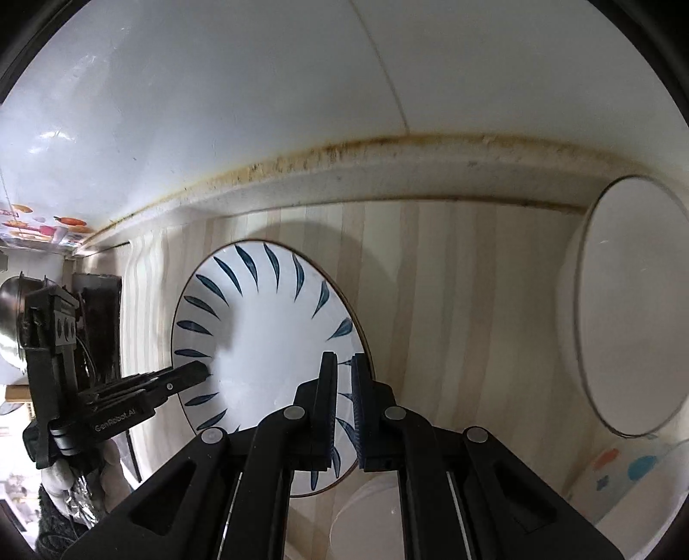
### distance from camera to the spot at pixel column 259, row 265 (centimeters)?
about 17.3 cm

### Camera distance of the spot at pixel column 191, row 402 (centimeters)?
about 19.2 cm

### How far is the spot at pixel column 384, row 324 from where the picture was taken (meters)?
about 0.155 m

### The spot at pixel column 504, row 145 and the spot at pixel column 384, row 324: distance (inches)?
about 4.7 in

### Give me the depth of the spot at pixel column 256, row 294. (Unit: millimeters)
about 183 mm

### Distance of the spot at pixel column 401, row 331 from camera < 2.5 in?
no

